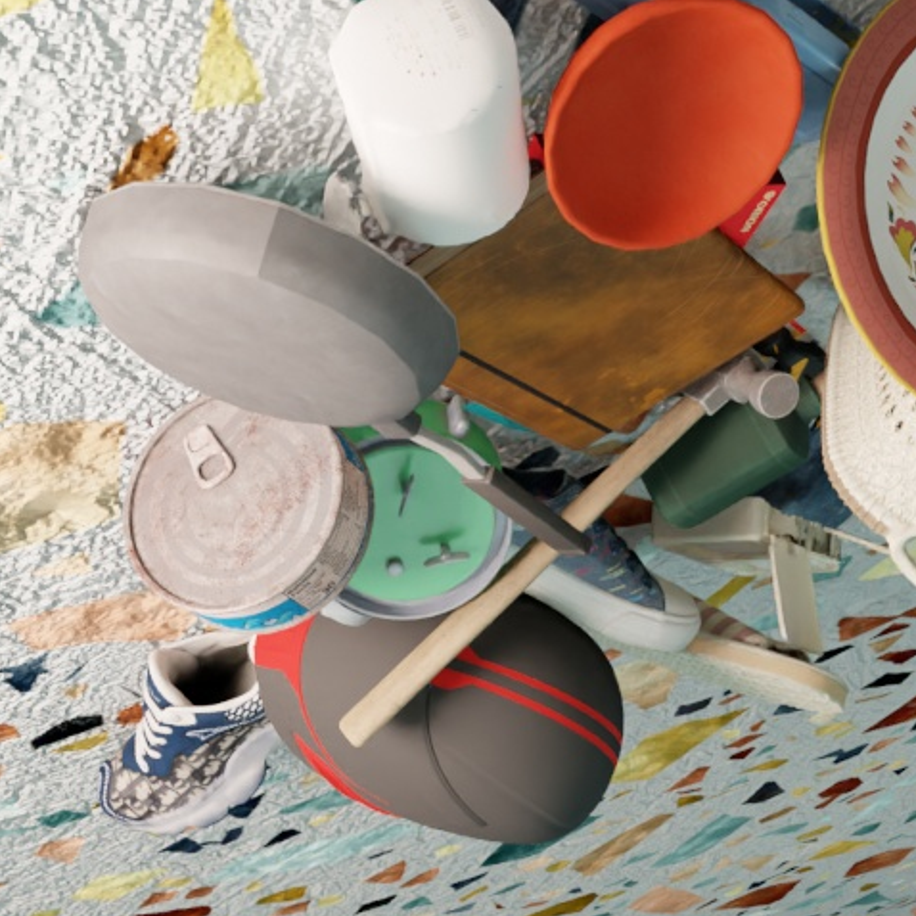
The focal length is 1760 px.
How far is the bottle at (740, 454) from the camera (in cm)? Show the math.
Edges: (648, 495), (818, 400)
Actual size parallel to the image plane: about 12.1 cm
Size in the image = sqrt((818 - 648)^2 + (495 - 400)^2) = 195 px
Distance = focal length * actual size / size in the image = 1760 * 12.1 / 195 = 109.2 cm
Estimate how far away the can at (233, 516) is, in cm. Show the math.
Edges: (123, 514), (371, 514)
Actual size parallel to the image plane: about 13.4 cm
Size in the image = 371 - 123 = 248 px
Distance = focal length * actual size / size in the image = 1760 * 13.4 / 248 = 95.1 cm
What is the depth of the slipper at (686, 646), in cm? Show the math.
Edges: (532, 582), (848, 693)
Actual size parallel to the image plane: about 24.5 cm
Size in the image = sqrt((848 - 532)^2 + (693 - 582)^2) = 335 px
Distance = focal length * actual size / size in the image = 1760 * 24.5 / 335 = 128.7 cm
